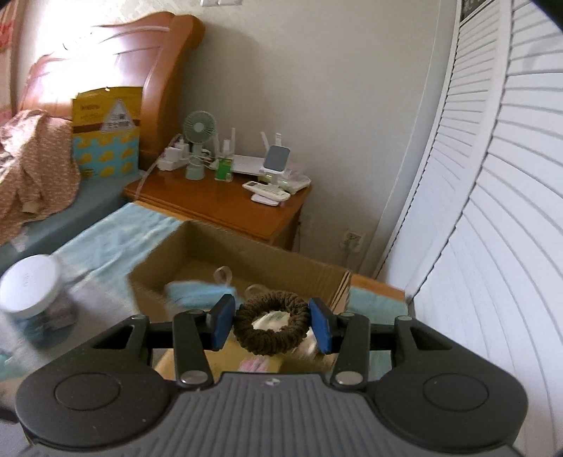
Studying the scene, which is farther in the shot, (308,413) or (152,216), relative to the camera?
(152,216)

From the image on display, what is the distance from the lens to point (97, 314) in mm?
271

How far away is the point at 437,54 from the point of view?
537mm

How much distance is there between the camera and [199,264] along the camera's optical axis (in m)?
0.37

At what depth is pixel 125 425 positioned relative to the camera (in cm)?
3.3

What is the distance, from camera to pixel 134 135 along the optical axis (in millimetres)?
748

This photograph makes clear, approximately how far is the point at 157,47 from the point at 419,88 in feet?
3.03

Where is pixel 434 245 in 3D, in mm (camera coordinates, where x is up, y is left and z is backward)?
(-7, -269, -378)

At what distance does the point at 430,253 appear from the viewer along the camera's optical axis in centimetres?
38.5

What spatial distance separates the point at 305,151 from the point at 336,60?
1.130 ft

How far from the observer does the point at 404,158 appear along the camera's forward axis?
0.75 meters

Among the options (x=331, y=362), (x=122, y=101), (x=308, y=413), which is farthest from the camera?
(x=122, y=101)

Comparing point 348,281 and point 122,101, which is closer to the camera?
point 348,281

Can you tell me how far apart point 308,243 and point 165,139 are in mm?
677

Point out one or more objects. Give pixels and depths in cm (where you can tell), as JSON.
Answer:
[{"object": "box", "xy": [243, 252], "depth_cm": 34.5}, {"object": "brown scrunchie", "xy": [271, 324]}]

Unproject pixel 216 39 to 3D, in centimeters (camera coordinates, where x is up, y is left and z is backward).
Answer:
(75.1, 21.0, -74.2)

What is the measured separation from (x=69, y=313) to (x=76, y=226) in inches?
17.88

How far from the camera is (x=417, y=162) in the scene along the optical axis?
73.1cm
